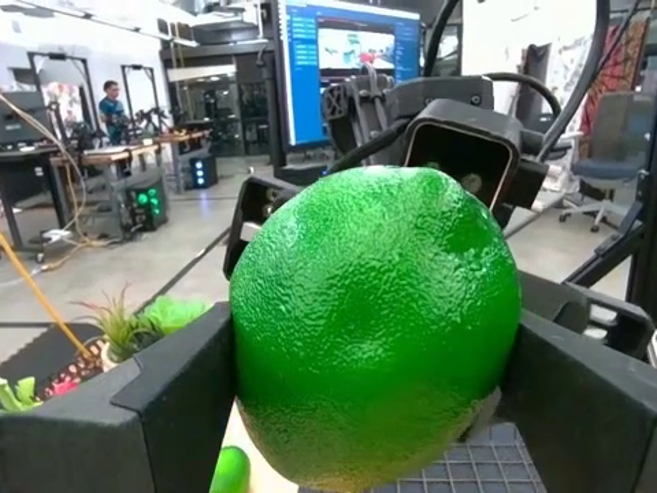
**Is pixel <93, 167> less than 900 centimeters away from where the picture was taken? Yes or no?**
Yes.

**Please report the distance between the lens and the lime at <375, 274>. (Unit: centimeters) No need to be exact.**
8

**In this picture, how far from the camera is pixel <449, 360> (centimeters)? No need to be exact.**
8

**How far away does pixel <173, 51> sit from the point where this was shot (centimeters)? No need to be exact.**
574

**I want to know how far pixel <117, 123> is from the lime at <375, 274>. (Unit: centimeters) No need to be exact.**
583

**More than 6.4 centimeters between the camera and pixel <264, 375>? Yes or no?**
Yes.

